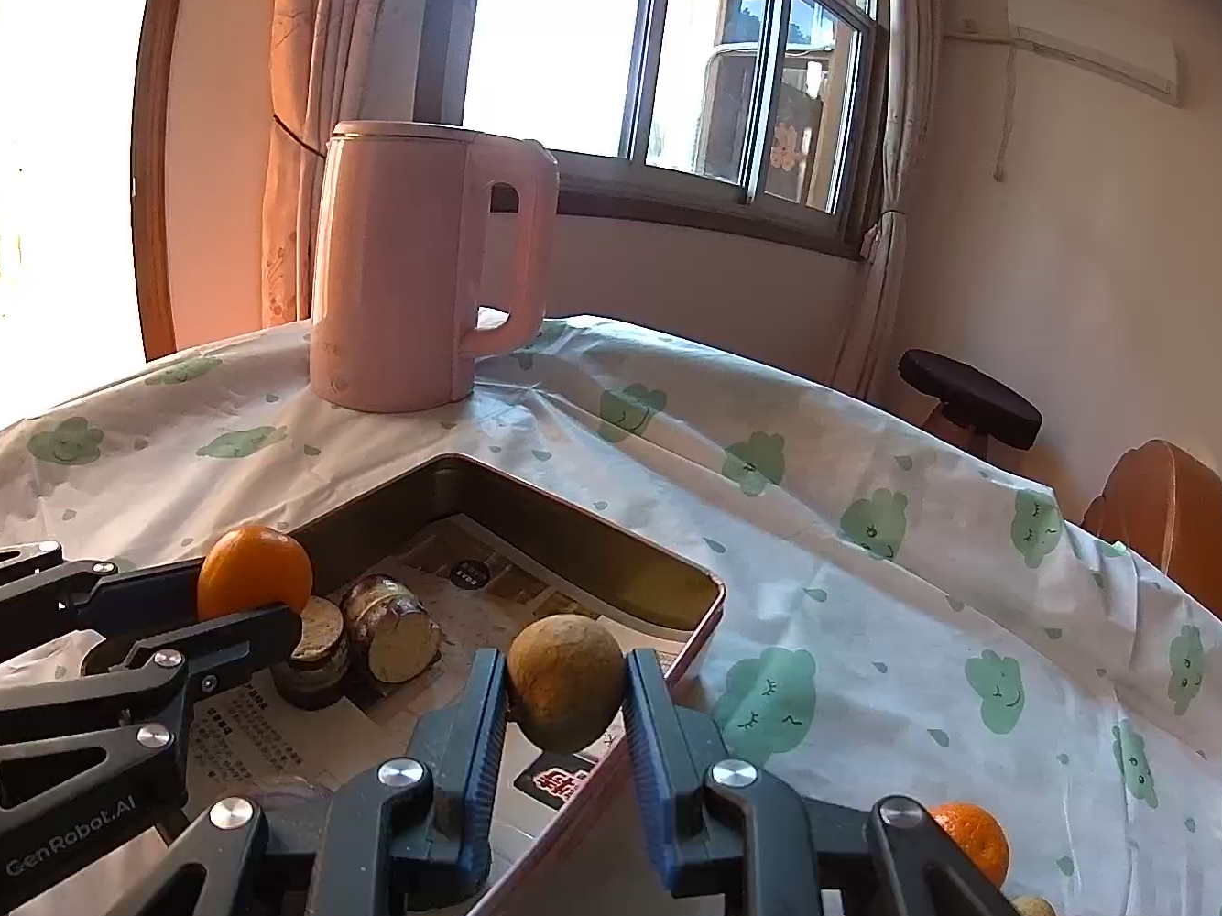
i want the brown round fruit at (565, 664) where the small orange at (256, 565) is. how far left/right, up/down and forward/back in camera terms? 0.088 metres left, 0.015 metres up, 0.038 metres forward
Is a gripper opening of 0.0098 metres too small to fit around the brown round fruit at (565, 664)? yes
